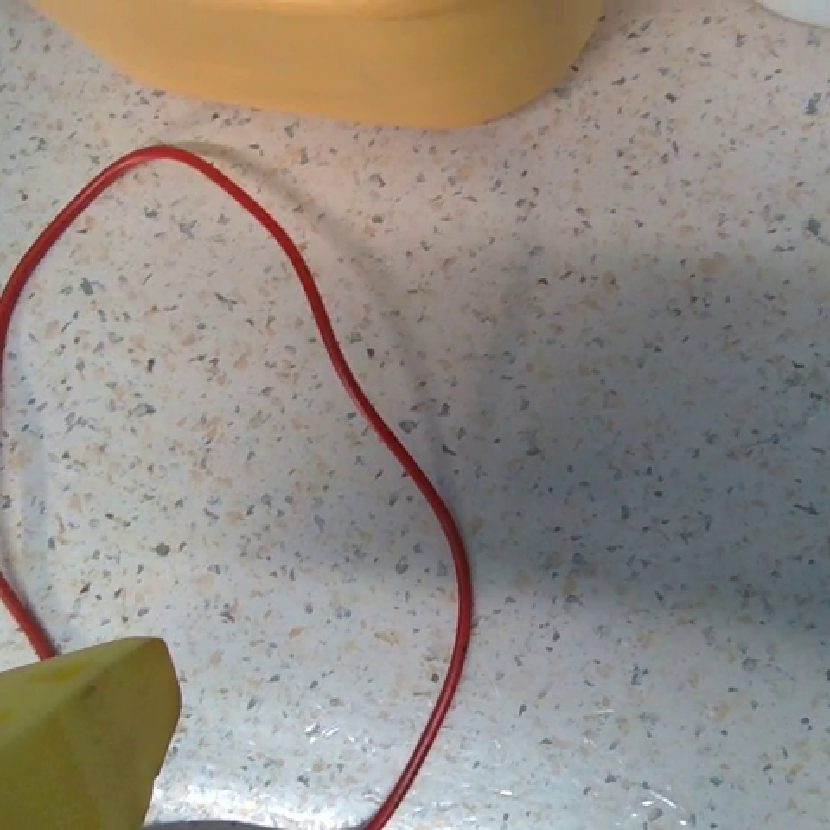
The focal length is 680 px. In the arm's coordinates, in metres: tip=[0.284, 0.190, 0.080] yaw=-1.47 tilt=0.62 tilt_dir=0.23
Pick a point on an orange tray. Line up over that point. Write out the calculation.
Orange tray: pixel (325, 52)
Going straight down, the gripper lands at: (536, 611)
Error right in the picture ~ -0.035 m
Error up in the picture ~ 0.110 m
Picture right, in the arm's axes = (cos(yaw), sin(yaw)) = (cos(-1.47), sin(-1.47)) = (0.101, -0.995)
Picture up, in the arm's axes = (-sin(yaw), cos(yaw)) = (0.995, 0.101)
Move = error right * picture right + error up * picture up = -0.035 * (0.101, -0.995) + 0.110 * (0.995, 0.101) = (0.106, 0.046) m
Target = tip + move = (0.284, 0.190) + (0.106, 0.046) = (0.390, 0.236) m
Length of the move = sqrt(0.106**2 + 0.046**2) = 0.116 m
Lined up before the move (within 0.02 m)? 0.116 >= 0.02, so no
